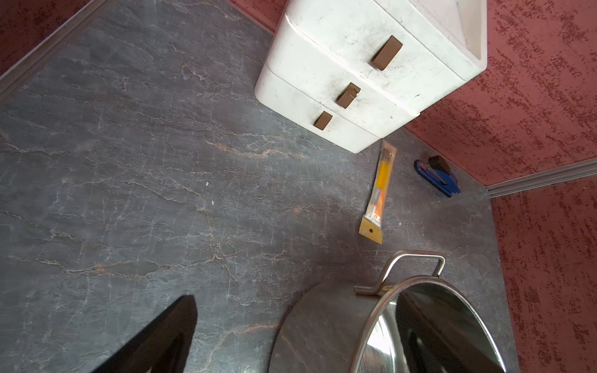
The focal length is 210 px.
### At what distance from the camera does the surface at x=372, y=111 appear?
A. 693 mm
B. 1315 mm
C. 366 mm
C. 366 mm

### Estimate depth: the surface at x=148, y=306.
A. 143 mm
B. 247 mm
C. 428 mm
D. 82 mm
B. 247 mm

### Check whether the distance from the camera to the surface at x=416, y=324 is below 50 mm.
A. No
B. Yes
A. No

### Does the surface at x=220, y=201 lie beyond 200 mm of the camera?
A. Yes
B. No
A. Yes

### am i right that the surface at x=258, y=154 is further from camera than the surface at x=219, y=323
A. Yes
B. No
A. Yes

